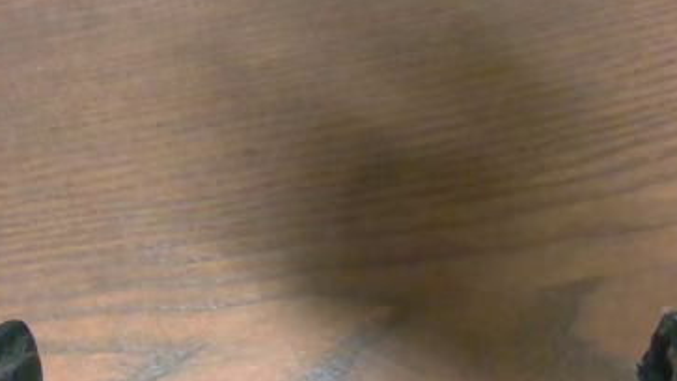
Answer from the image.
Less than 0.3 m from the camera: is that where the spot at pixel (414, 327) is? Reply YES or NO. YES.
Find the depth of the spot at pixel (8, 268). Close to 0.252 m.
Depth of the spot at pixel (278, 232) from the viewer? 0.253 m, roughly.
